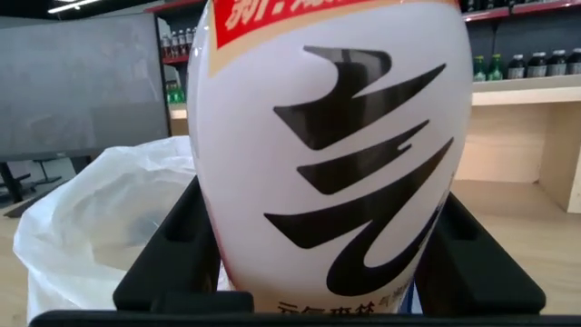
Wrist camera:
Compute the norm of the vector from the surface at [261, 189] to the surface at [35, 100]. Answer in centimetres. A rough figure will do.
79 cm.
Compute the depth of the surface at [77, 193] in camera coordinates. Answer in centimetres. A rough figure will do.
37 cm.
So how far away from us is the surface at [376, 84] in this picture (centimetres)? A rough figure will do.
5 cm.
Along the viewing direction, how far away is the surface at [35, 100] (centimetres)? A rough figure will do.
62 cm.
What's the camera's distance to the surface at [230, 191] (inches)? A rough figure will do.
3 in.
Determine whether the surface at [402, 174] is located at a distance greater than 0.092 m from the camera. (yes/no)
No.
